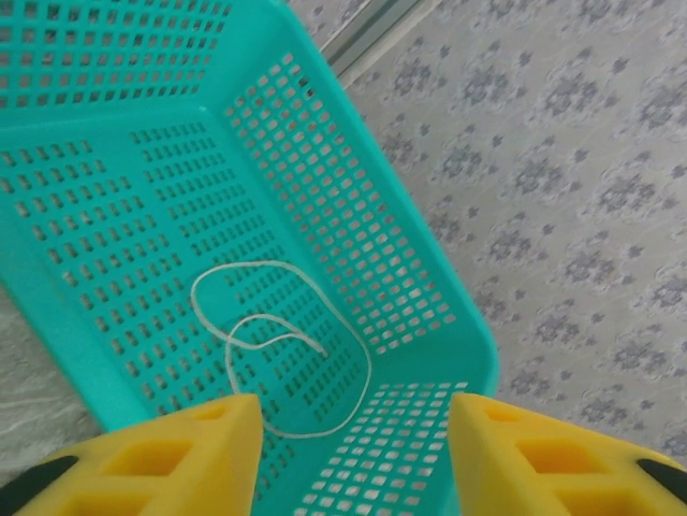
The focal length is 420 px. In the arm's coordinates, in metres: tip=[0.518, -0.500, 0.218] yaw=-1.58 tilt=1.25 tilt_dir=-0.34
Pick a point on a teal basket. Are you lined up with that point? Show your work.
Teal basket: at (183, 139)
Where the gripper would land if lowered vertically: (84, 503)
Gap right in the picture ≈ -0.023 m, after correcting for the viewing angle (in raw pixels, the point is right of the landing spot)
Gap up in the picture ≈ 0.246 m
Picture right, in the arm's axes = (cos(yaw), sin(yaw)) = (cos(-1.58), sin(-1.58)) = (-0.009, -1.000)
Picture up, in the arm's axes = (-sin(yaw), cos(yaw)) = (1.000, -0.009)
Move = gap right × picture right + gap up × picture up = -0.023 × (-0.009, -1.000) + 0.246 × (1.000, -0.009) = (0.246, 0.021) m
Goal = tip + move = (0.518, -0.500) + (0.246, 0.021) = (0.764, -0.479) m
Distance to move = √(0.246² + 0.021²) = 0.247 m
Lined up (within 0.02 m)? 0.247 ≥ 0.02, so no
